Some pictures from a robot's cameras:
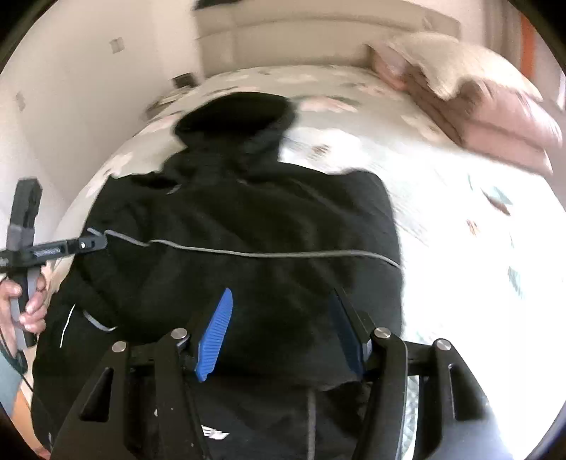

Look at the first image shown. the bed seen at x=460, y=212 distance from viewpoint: 0.276 m
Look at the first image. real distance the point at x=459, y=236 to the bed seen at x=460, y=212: 0.057 m
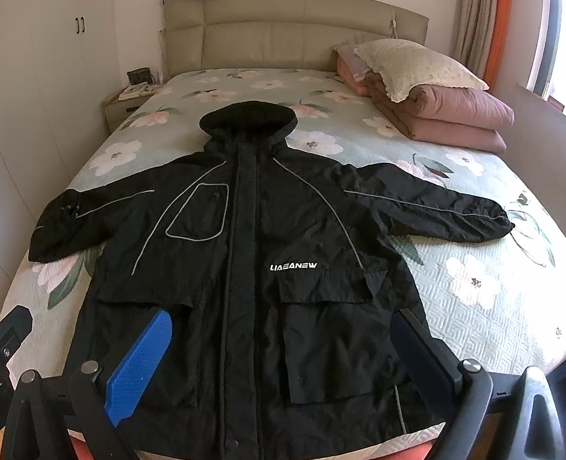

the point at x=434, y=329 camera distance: 0.338 m
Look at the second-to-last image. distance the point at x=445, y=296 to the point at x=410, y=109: 0.676 m
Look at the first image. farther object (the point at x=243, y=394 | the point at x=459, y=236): the point at x=459, y=236
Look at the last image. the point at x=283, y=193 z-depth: 0.523 m
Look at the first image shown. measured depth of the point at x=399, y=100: 0.622 m
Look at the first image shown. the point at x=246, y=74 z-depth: 1.045 m
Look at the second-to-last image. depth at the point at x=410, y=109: 0.564 m
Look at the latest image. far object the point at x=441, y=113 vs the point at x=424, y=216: the point at x=441, y=113
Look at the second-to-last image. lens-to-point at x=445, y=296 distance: 0.202 m
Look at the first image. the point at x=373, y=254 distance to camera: 0.212 m
